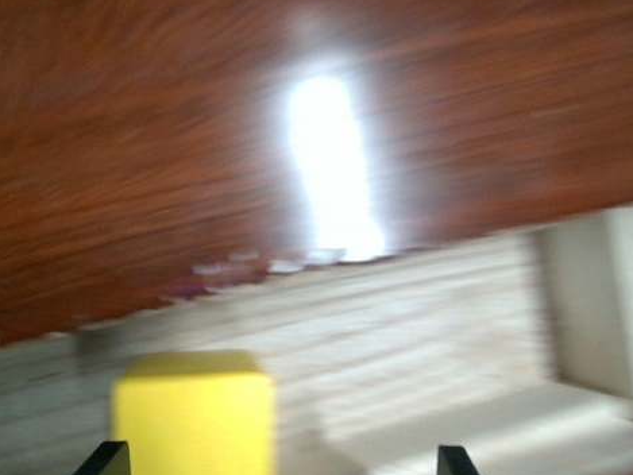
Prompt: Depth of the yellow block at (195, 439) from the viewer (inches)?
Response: 6.1 inches

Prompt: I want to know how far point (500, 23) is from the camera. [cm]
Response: 15.6 centimeters

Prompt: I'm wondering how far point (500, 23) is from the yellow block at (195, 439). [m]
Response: 0.154 meters

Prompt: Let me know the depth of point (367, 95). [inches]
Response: 5.8 inches

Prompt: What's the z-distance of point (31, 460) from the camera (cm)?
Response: 20.3 centimeters

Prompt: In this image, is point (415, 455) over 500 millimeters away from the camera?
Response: no

